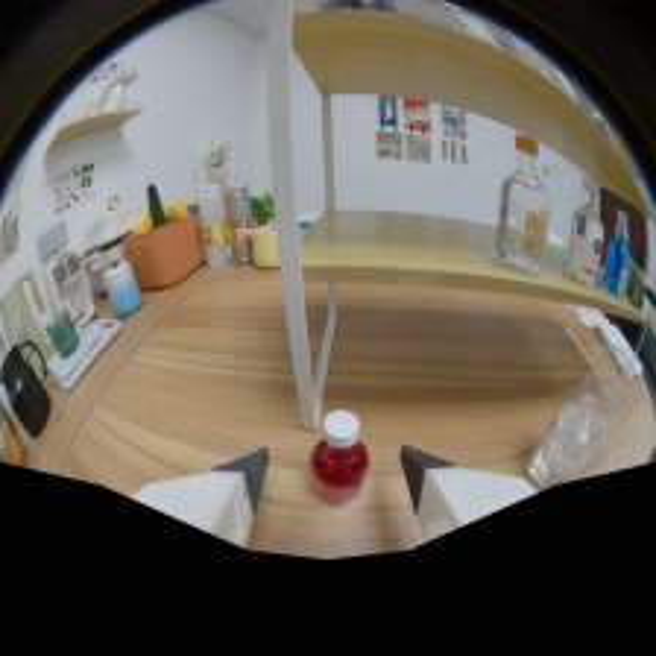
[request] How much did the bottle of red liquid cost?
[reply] I can't tell the price of the bottle from the photo.
[request] Give the depth of the shelf post at 294,221 relative to the camera.
[reply] about 0.119 metres
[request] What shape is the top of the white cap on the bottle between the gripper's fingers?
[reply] Round
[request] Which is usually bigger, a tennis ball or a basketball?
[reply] A basketball is usually bigger than a tennis ball.
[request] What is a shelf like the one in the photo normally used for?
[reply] It is normally used for storing or displaying things off the surface below.
